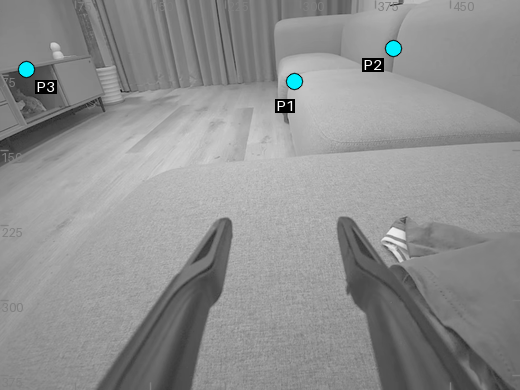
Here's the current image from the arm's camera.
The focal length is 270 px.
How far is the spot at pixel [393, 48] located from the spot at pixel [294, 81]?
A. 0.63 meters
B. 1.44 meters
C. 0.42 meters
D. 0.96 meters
A
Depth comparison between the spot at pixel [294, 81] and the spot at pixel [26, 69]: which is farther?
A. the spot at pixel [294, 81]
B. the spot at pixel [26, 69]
B
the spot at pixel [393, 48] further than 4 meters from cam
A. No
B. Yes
A
